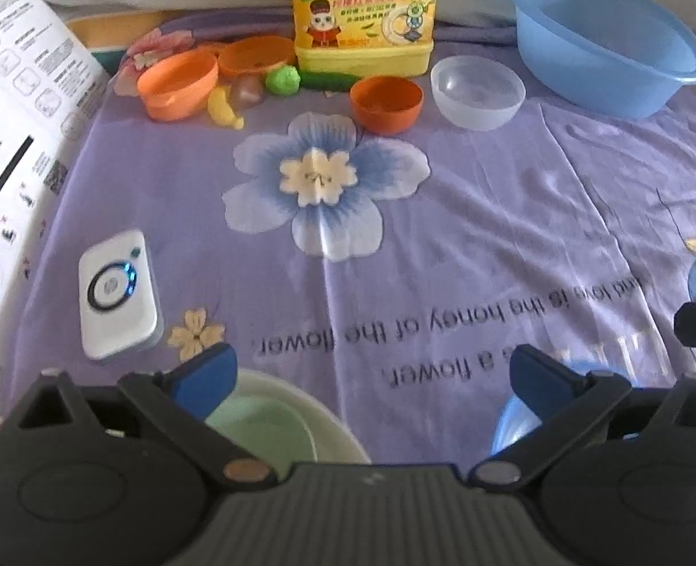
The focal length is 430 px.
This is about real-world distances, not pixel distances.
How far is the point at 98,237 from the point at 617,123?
0.529m

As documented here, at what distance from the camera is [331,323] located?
0.270m

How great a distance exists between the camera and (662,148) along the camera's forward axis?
35.8 centimetres

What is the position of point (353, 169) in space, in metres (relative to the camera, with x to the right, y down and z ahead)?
(0.004, -0.093, 0.345)

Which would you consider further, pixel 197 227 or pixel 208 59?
pixel 208 59

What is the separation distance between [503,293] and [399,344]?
0.081 m

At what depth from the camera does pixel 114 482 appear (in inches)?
2.17

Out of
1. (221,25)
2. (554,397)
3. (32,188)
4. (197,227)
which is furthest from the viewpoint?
(221,25)

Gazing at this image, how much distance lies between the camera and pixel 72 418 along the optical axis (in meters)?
0.072

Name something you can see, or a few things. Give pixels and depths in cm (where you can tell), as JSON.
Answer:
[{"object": "yellow toy banana", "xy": [223, 108], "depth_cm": 37.8}, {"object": "clear frosted plastic bowl", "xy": [478, 91]}, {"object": "small orange plastic bowl", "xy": [385, 102]}, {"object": "purple flowered cloth", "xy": [482, 196], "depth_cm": 32.5}, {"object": "pale green round bowl", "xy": [275, 421], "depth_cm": 22.1}]

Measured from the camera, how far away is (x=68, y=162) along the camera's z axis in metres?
0.408

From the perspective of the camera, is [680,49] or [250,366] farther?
[680,49]

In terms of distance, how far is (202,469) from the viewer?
0.065 meters

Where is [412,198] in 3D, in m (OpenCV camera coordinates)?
(0.050, -0.065, 0.326)

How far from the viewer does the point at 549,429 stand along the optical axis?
72 millimetres

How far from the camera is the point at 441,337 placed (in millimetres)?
261

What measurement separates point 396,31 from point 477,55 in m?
0.137

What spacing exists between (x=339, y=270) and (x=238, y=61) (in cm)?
30.1
